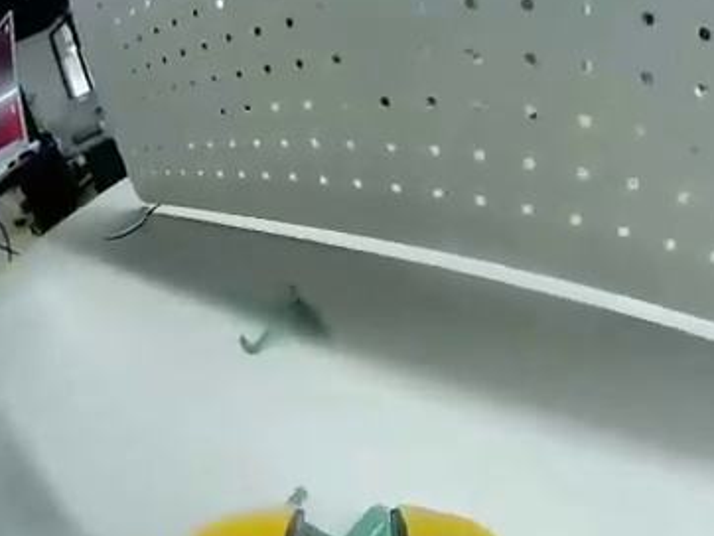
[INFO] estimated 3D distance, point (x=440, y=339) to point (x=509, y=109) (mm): 118
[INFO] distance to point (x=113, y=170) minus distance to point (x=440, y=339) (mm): 2100
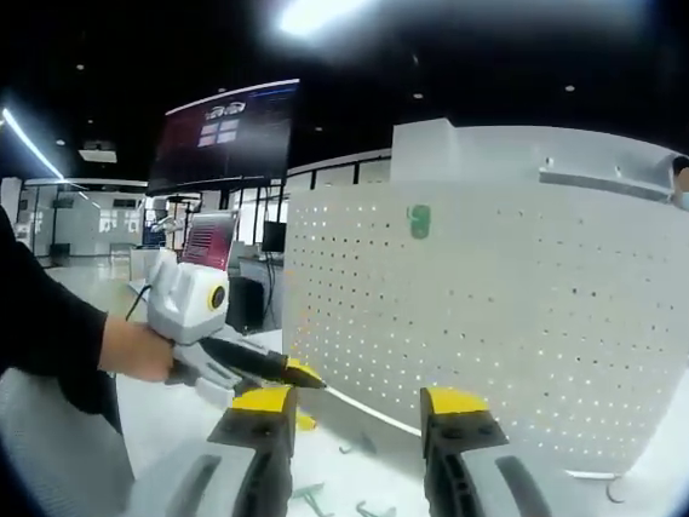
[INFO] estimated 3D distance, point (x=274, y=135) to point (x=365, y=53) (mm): 2010
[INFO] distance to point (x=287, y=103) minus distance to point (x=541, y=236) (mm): 417
